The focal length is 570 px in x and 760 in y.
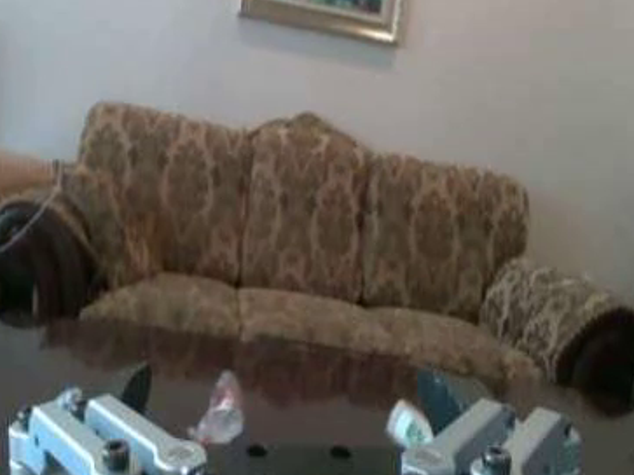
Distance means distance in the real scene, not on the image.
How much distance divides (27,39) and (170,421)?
2.188 metres

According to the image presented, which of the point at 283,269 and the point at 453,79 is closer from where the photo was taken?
the point at 283,269

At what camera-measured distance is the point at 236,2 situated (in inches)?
108.76

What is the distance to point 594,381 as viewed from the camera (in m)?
2.180

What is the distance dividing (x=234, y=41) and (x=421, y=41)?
956mm

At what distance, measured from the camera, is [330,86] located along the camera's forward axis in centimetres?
288.1

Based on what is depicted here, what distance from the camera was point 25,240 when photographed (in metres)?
1.794

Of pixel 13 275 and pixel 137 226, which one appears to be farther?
pixel 137 226

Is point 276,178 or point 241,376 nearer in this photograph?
point 241,376

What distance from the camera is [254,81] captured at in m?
2.814

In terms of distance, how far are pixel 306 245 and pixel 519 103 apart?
131.6 centimetres

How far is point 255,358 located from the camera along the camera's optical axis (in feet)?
4.736

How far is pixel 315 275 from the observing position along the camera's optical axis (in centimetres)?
255.7

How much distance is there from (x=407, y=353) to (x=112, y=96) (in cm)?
169.4

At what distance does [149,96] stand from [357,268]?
1195 millimetres

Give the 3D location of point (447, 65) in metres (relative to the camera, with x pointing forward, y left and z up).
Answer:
(2.966, -0.665, 0.670)

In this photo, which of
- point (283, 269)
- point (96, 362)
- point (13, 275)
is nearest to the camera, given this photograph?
point (96, 362)

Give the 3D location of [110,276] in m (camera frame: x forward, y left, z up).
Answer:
(1.970, 0.738, -0.104)

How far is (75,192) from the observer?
78.07 inches

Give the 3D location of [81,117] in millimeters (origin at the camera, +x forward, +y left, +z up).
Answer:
(2682, 1169, 446)

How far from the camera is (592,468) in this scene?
1.228 meters

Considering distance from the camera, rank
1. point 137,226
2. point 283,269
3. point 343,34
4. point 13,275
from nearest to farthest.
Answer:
point 13,275 → point 137,226 → point 283,269 → point 343,34

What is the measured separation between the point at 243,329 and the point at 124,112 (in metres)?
1.024
